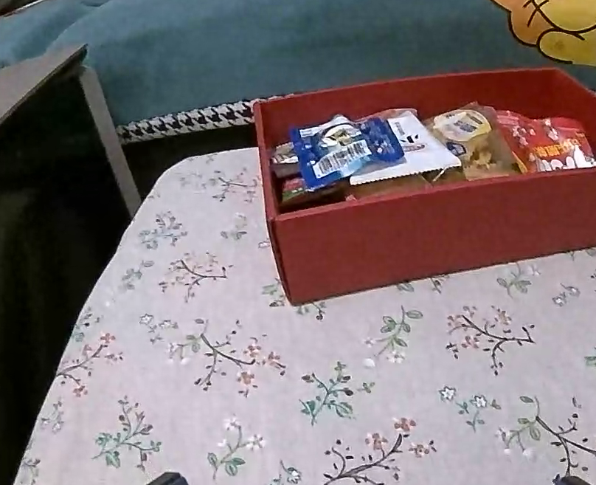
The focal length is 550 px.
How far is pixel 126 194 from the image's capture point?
0.658 metres

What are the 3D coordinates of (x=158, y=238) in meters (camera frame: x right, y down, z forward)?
(-0.119, -0.006, 0.461)

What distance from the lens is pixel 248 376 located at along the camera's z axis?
1.071 ft

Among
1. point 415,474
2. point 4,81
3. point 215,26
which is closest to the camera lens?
point 415,474

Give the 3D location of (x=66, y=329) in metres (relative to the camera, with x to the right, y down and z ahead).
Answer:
(-0.261, 0.086, 0.574)

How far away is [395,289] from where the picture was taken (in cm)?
36.0

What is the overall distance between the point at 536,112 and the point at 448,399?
12.67 inches

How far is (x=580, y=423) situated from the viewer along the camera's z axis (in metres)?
0.259

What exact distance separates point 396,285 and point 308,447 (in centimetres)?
13.1

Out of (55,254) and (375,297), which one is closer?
(375,297)

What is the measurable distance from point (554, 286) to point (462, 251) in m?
0.067

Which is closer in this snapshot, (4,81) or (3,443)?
(3,443)

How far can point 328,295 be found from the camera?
0.362 meters

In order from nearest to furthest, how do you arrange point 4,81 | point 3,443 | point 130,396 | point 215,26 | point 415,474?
point 415,474, point 130,396, point 3,443, point 4,81, point 215,26

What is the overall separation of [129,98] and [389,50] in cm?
29.1

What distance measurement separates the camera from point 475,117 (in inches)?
17.06

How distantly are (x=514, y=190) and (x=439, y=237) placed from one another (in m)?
0.057

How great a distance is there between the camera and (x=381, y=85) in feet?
1.536

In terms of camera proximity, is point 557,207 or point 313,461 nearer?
point 313,461

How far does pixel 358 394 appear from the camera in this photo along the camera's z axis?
11.85 inches

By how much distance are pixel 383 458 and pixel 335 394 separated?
0.166 ft

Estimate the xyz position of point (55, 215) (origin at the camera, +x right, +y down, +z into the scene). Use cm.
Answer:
(-28.9, -4.3, 61.5)

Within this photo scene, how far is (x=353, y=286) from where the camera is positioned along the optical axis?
0.358 meters
